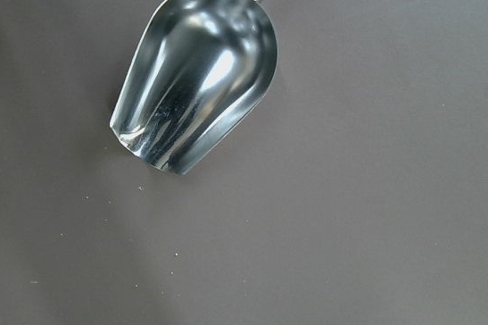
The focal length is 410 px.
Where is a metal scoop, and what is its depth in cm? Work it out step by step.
Location: (201, 70)
Endpoints: (151, 18), (274, 68)
Apparent size = √((274 − 151)² + (68 − 18)²) = 133 px
Physical size ≈ 9.4 cm
Distance = focal length × physical size ÷ apparent size = 410 × 9.4 ÷ 133 = 29.0 cm
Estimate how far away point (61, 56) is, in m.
0.33
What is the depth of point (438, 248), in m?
0.35
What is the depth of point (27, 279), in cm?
34.2
